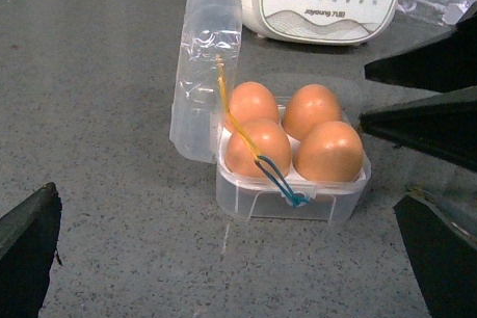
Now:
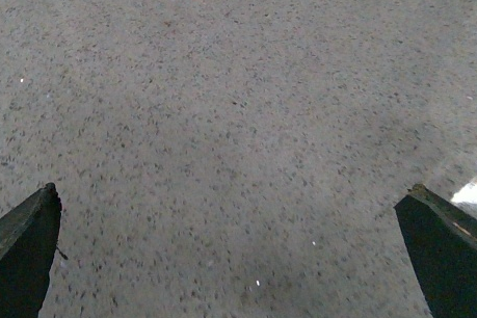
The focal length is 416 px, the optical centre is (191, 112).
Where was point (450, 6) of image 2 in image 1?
hidden
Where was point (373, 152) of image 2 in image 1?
[137, 105]
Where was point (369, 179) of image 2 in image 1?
[132, 116]
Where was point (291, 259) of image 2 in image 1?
[80, 155]
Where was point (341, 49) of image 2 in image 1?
[122, 63]
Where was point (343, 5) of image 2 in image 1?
[126, 43]
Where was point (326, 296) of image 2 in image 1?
[101, 167]
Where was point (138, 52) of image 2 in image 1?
out of view
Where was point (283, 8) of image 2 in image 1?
[85, 48]
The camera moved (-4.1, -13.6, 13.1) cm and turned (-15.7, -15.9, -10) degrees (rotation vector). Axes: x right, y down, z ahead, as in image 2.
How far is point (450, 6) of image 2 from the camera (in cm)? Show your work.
In image 1: hidden, so can't triangulate
Depth ~ 34.6 cm
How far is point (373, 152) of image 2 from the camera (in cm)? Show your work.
In image 1: (137, 105)
Lens distortion: small
With the camera's turn undone = (137, 105) rotated by (15.7, 15.9, 10) degrees = (266, -12)
Shift in y = -12 - 152 = -164 px
Pixels from centre = -12 - 112 = -124 px
Depth = (focal length * move down - pixels from centre * move ahead) / shift = (416 * (-13.6) - (-124) * 13.1) / (-164) = (-5657.6 - (-1624.4)) / (-164) = -4033.2 / (-164) = 24.6 cm
